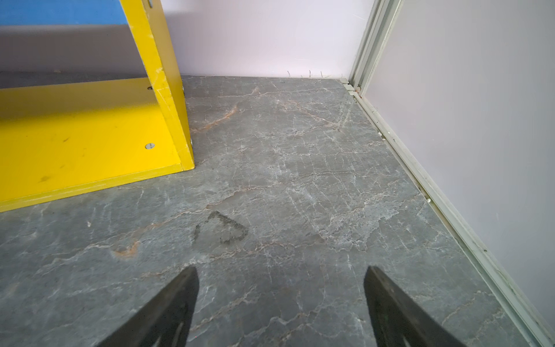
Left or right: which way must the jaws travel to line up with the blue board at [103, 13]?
left
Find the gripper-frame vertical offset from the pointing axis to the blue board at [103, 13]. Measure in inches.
up by 4.4
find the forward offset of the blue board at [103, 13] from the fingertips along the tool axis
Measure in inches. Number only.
3.1
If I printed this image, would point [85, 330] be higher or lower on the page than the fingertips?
lower
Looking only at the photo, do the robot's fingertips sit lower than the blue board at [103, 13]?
yes
